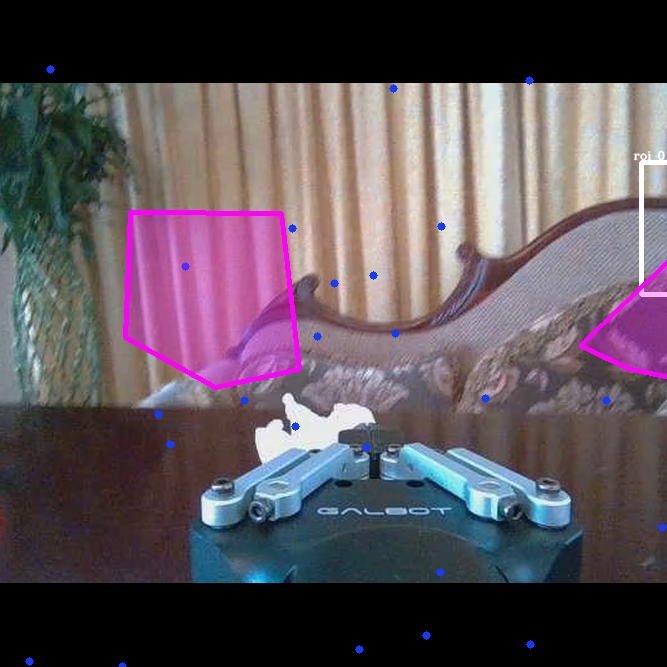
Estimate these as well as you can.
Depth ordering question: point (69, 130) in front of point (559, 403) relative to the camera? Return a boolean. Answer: False
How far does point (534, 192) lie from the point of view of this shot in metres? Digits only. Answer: 1.99
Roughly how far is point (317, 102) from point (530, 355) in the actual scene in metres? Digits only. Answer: 1.49
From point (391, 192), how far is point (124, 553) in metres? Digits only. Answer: 2.01
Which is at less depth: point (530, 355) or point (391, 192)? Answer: point (530, 355)
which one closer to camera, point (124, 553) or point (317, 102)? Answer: point (124, 553)
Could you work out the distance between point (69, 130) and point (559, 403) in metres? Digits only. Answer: 1.86
